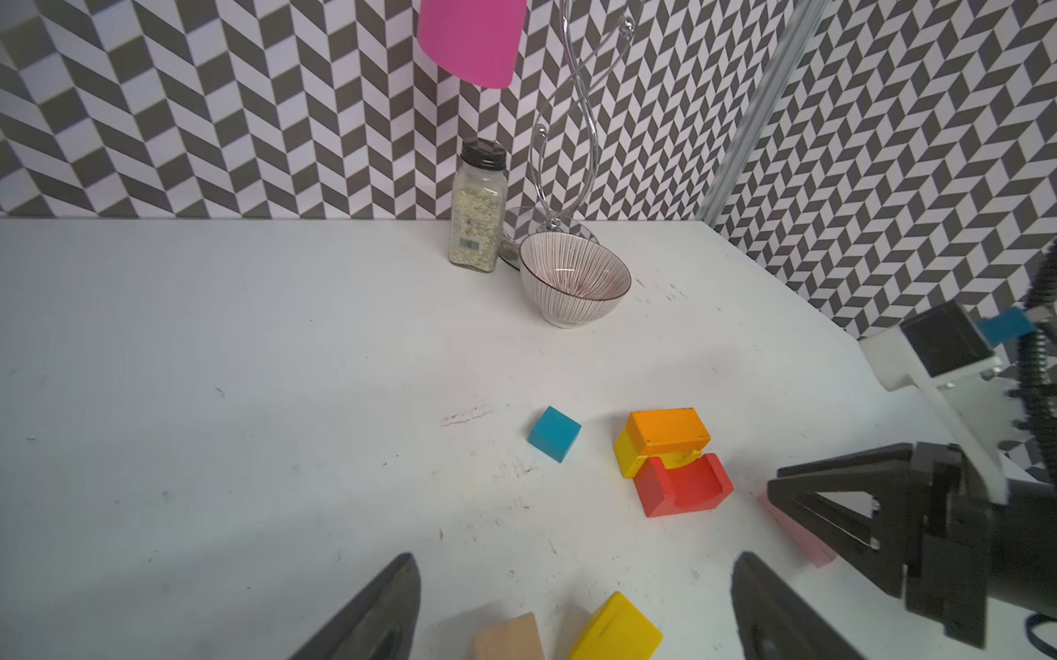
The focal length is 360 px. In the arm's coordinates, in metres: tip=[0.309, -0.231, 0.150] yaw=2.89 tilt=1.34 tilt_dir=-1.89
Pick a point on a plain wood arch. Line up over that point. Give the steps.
Plain wood arch: at (507, 637)
Going straight down, the gripper lands: below the picture
Offset right in the picture ≈ -0.002 m
Offset up in the picture ≈ 0.015 m
Picture right, in the arm's axes = (cos(yaw), sin(yaw)) = (cos(2.89), sin(2.89)) = (-0.969, 0.249)
Picture up, in the arm's axes = (-sin(yaw), cos(yaw)) = (-0.249, -0.969)
Move = offset right * picture right + offset up * picture up = -0.002 * (-0.969, 0.249) + 0.015 * (-0.249, -0.969) = (-0.002, -0.015) m
Target = tip + move = (0.309, -0.231) + (-0.002, -0.015) = (0.307, -0.246) m
Length of the move = sqrt((-0.002)^2 + (-0.015)^2) = 0.015 m
Lined up before moving (within 0.02 m)? 0.015 < 0.02, so yes
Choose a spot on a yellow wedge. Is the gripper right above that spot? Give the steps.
Yellow wedge: at (618, 628)
Going straight down, the gripper lands: below the picture
Offset right in the picture ≈ 0.054 m
Offset up in the picture ≈ 0.022 m
Picture right, in the arm's axes = (cos(yaw), sin(yaw)) = (cos(2.89), sin(2.89)) = (-0.969, 0.249)
Picture up, in the arm's axes = (-sin(yaw), cos(yaw)) = (-0.249, -0.969)
Move = offset right * picture right + offset up * picture up = 0.054 * (-0.969, 0.249) + 0.022 * (-0.249, -0.969) = (-0.058, -0.008) m
Target = tip + move = (0.309, -0.231) + (-0.058, -0.008) = (0.251, -0.239) m
Length of the move = sqrt((-0.058)^2 + (-0.008)^2) = 0.059 m
Lined up (within 0.02 m)? 0.059 >= 0.02, so no
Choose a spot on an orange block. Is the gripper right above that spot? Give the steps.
Orange block: at (666, 430)
Going straight down, the gripper lands: below the picture
Offset right in the picture ≈ 0.098 m
Offset up in the picture ≈ 0.136 m
Picture right, in the arm's axes = (cos(yaw), sin(yaw)) = (cos(2.89), sin(2.89)) = (-0.969, 0.249)
Picture up, in the arm's axes = (-sin(yaw), cos(yaw)) = (-0.249, -0.969)
Move = offset right * picture right + offset up * picture up = 0.098 * (-0.969, 0.249) + 0.136 * (-0.249, -0.969) = (-0.129, -0.107) m
Target = tip + move = (0.309, -0.231) + (-0.129, -0.107) = (0.180, -0.338) m
Length of the move = sqrt((-0.129)^2 + (-0.107)^2) = 0.168 m
Lined up (within 0.02 m)? 0.168 >= 0.02, so no
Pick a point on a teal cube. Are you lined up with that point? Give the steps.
Teal cube: at (554, 433)
Going straight down, the gripper lands: below the picture
Offset right in the picture ≈ 0.021 m
Offset up in the picture ≈ 0.139 m
Picture right, in the arm's axes = (cos(yaw), sin(yaw)) = (cos(2.89), sin(2.89)) = (-0.969, 0.249)
Picture up, in the arm's axes = (-sin(yaw), cos(yaw)) = (-0.249, -0.969)
Move = offset right * picture right + offset up * picture up = 0.021 * (-0.969, 0.249) + 0.139 * (-0.249, -0.969) = (-0.055, -0.129) m
Target = tip + move = (0.309, -0.231) + (-0.055, -0.129) = (0.254, -0.360) m
Length of the move = sqrt((-0.055)^2 + (-0.129)^2) = 0.140 m
Lined up (within 0.02 m)? 0.140 >= 0.02, so no
